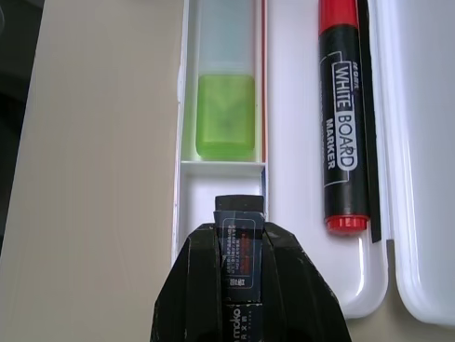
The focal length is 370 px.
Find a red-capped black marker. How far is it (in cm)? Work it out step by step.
Pixel: (342, 117)
Edges: (321, 113), (363, 112)
Size in pixels = sqrt((363 - 321)**2 + (113 - 112)**2) = 42 px
True size ~ 1.8 cm
Depth = focal length * true size / size in pixels = 370 * 1.8 / 42 = 15.9 cm
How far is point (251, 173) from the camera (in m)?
0.159
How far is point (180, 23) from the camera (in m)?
0.179
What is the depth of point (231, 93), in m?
0.160
